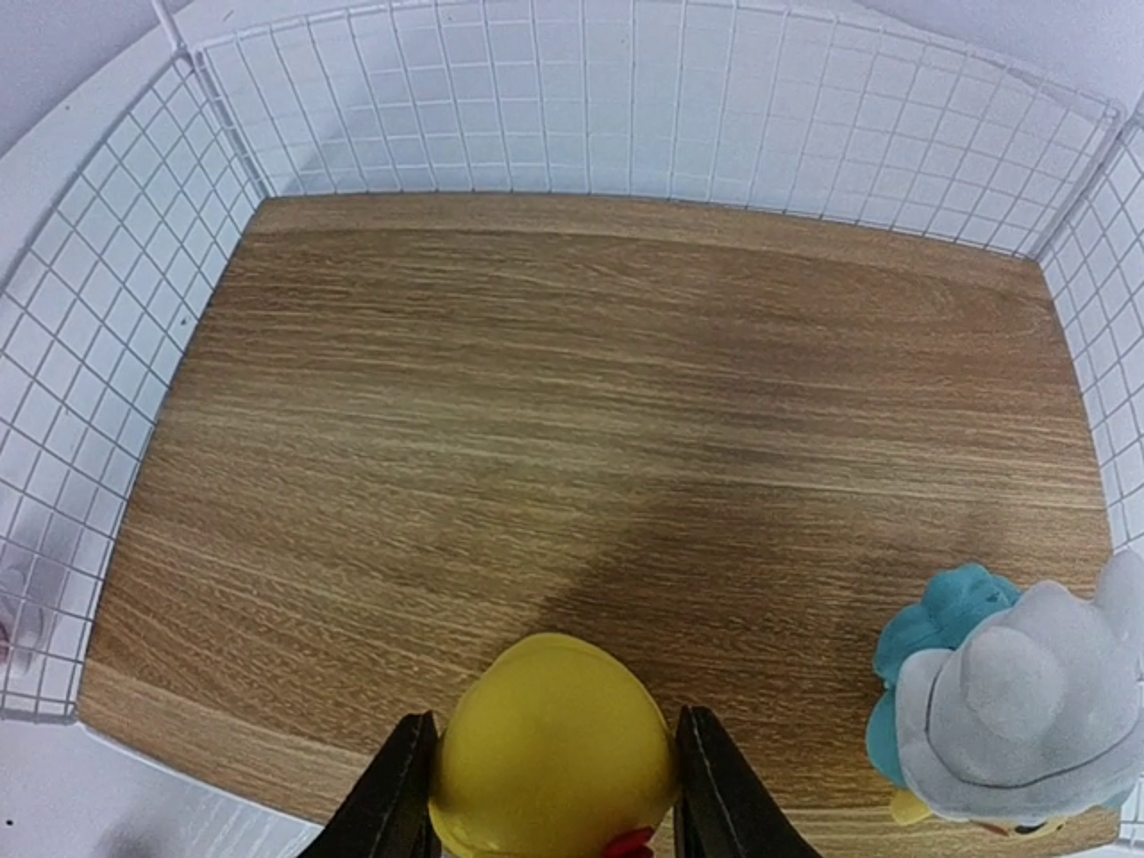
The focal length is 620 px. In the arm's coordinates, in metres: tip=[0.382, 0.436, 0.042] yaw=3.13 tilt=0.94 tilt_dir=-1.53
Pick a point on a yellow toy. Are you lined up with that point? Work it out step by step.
Yellow toy: pixel (558, 751)
Going straight down, the gripper lands at: (555, 743)
Error right in the image ≈ 0.002 m
Error up in the image ≈ 0.000 m
Image right, in the arm's axes = (cos(yaw), sin(yaw)) = (cos(3.13), sin(3.13)) = (-1.000, 0.012)
Image up, in the arm's axes = (-sin(yaw), cos(yaw)) = (-0.012, -1.000)
Move = error right × image right + error up × image up = 0.002 × (-1.000, 0.012) + 0.000 × (-0.012, -1.000) = (-0.002, 0.000) m
New position = tip + move = (0.382, 0.436) + (-0.002, 0.000) = (0.380, 0.436) m
Length of the move = √((-0.002)² + 0.000²) = 0.002 m
Lined up (within 0.02 m)? 0.002 < 0.02, so yes
